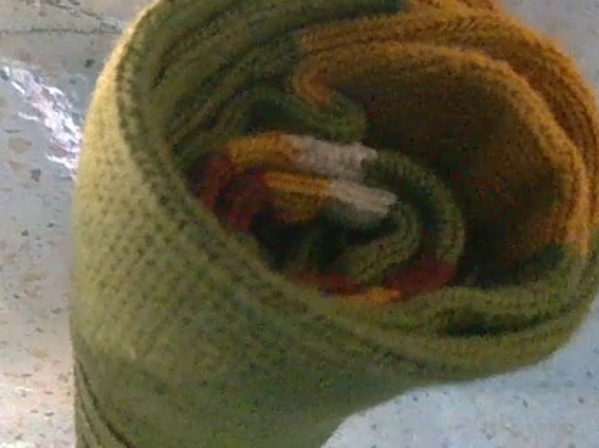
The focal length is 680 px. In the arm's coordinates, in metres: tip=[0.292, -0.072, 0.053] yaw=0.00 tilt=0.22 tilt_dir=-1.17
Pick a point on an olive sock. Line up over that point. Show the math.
Olive sock: at (331, 228)
Going straight down, the gripper lands at: (269, 174)
Error right in the image ~ 0.006 m
Error up in the image ~ 0.019 m (as if seen from straight overhead; perspective puts the point's pixel below the landing spot)
Image right, in the arm's axes = (cos(yaw), sin(yaw)) = (cos(0.00), sin(0.00)) = (1.000, 0.000)
Image up, in the arm's axes = (-sin(yaw), cos(yaw)) = (0.000, 1.000)
Move = error right * image right + error up * image up = 0.006 * (1.000, 0.000) + 0.019 * (0.000, 1.000) = (0.006, 0.019) m
Target = tip + move = (0.292, -0.072) + (0.006, 0.019) = (0.298, -0.053) m
Distance to move = sqrt(0.006**2 + 0.019**2) = 0.01992 m
Already lined up (within 0.02 m)? 0.01992 < 0.02, so yes
